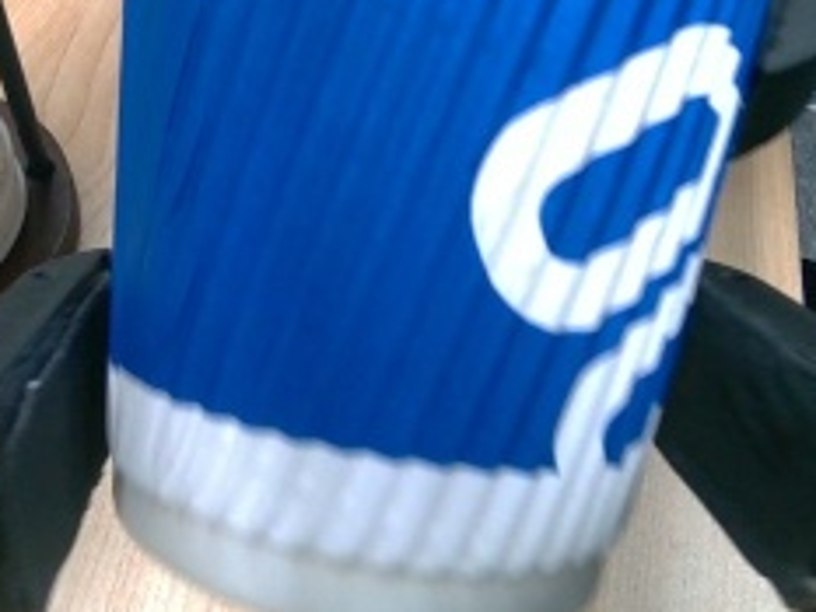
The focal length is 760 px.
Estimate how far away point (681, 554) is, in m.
0.19
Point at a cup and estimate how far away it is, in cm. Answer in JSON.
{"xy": [443, 22], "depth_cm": 5.5}
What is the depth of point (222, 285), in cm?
6.4
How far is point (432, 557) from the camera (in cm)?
6.7
